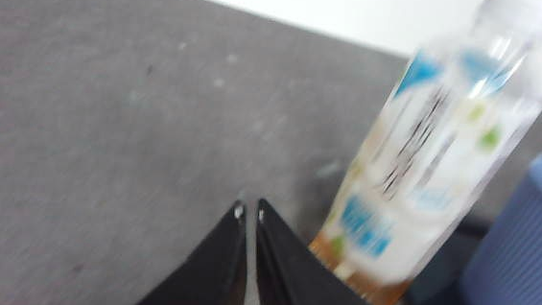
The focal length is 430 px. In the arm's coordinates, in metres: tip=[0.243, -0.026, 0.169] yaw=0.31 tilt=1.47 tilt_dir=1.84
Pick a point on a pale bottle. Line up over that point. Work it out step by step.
Pale bottle: at (436, 148)
Where the gripper would land: below the picture
Offset right in the picture ≈ 0.090 m
Offset up in the picture ≈ 0.078 m
Picture right, in the arm's axes = (cos(yaw), sin(yaw)) = (cos(0.31), sin(0.31)) = (0.952, 0.305)
Picture up, in the arm's axes = (-sin(yaw), cos(yaw)) = (-0.305, 0.952)
Move = offset right × picture right + offset up × picture up = 0.090 × (0.952, 0.305) + 0.078 × (-0.305, 0.952) = (0.062, 0.102) m
Target = tip + move = (0.243, -0.026) + (0.062, 0.102) = (0.305, 0.076) m
Length of the move = √(0.062² + 0.102²) = 0.119 m
Lined up before the move (within 0.02 m)? 0.119 ≥ 0.02, so no
